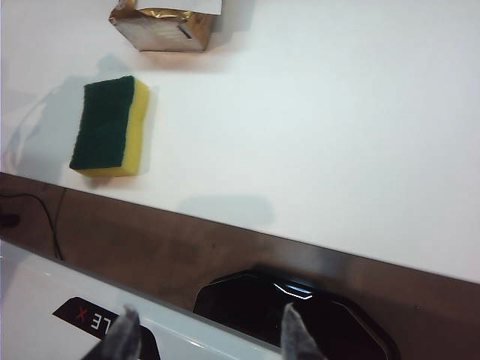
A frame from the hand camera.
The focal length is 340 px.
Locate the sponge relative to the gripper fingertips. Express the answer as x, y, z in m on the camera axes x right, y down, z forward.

(-0.133, -0.067, 0.259)

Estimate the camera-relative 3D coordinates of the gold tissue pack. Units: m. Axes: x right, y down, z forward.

(-0.095, -0.155, 0.356)

